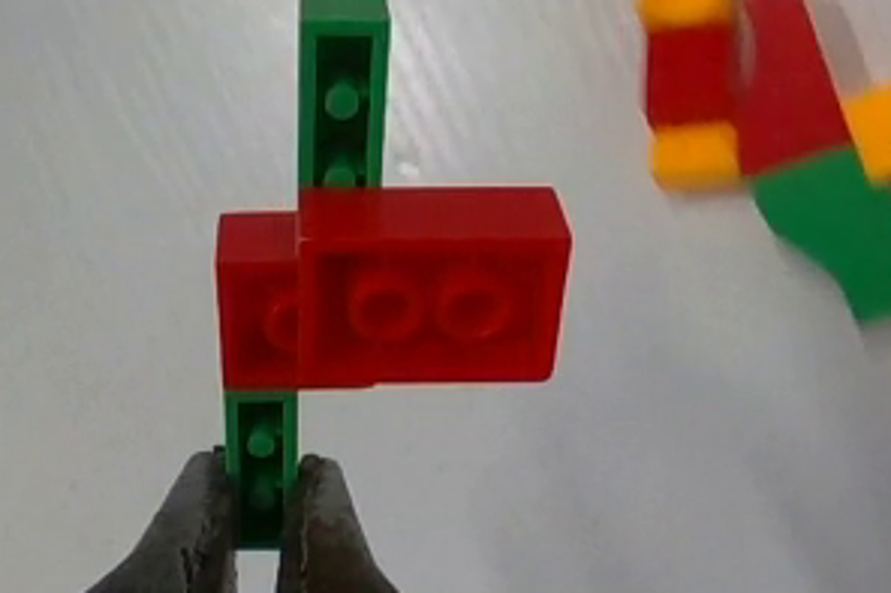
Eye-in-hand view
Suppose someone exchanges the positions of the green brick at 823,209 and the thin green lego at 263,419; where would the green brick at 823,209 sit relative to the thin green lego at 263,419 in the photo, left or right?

left

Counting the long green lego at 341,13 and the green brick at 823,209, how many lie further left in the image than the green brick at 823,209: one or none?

one

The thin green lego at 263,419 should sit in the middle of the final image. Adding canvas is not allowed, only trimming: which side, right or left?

right

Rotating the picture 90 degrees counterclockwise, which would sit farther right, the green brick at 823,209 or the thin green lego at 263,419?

the thin green lego

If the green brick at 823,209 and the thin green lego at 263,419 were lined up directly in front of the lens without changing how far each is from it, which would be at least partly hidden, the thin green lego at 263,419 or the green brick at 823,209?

the green brick

